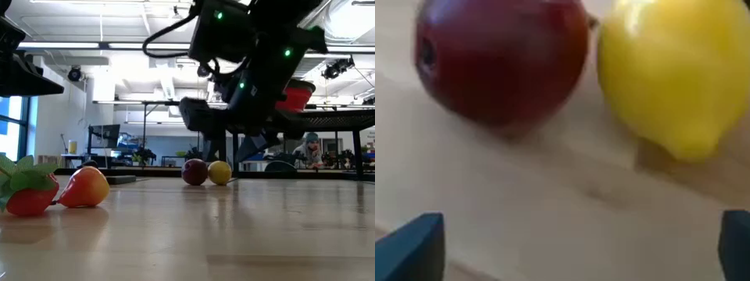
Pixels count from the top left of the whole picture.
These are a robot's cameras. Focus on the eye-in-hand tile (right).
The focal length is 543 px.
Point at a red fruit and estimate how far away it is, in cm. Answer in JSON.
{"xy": [503, 39], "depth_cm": 13.6}
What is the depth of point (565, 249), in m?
0.15
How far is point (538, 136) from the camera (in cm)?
16.6
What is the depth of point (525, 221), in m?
0.15
